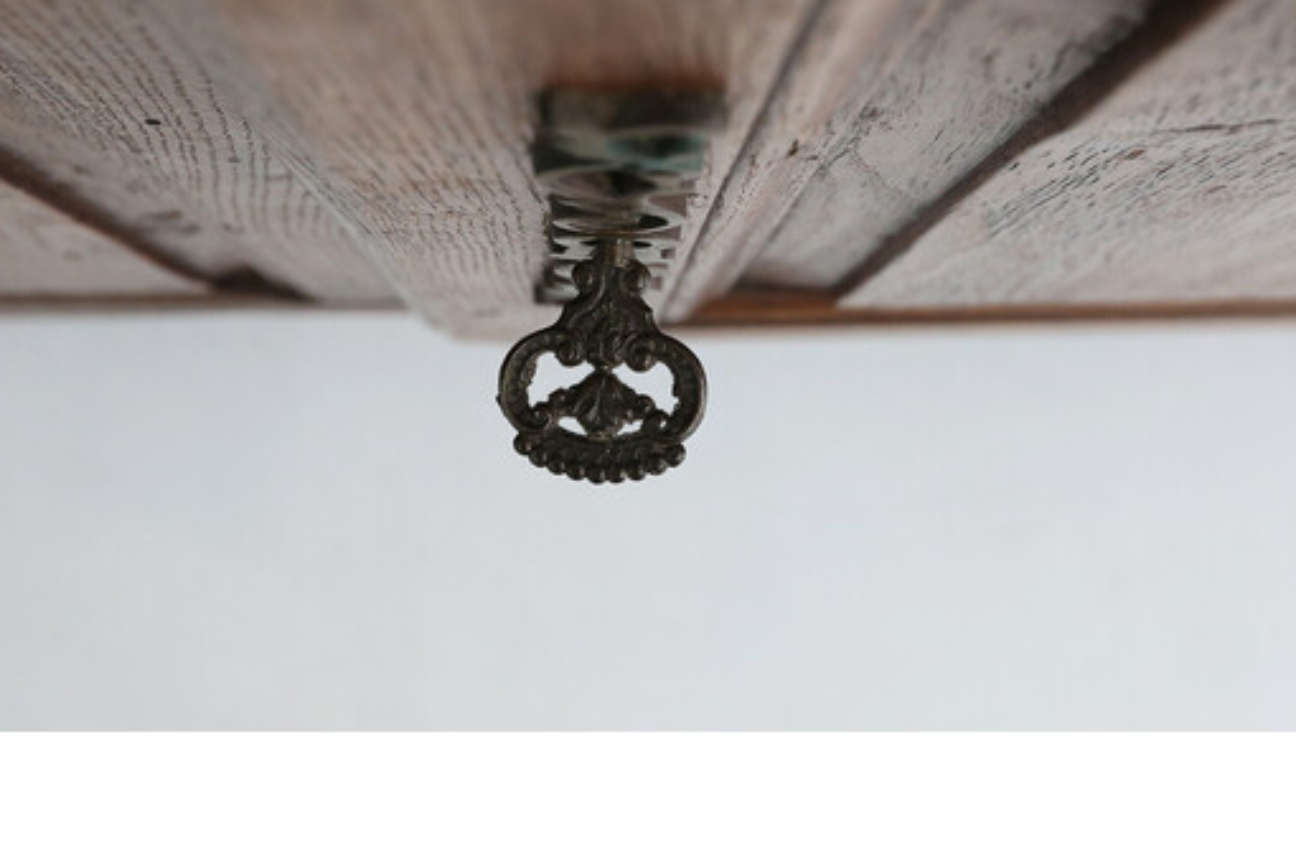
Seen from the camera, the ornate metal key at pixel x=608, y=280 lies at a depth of 45 centimetres.
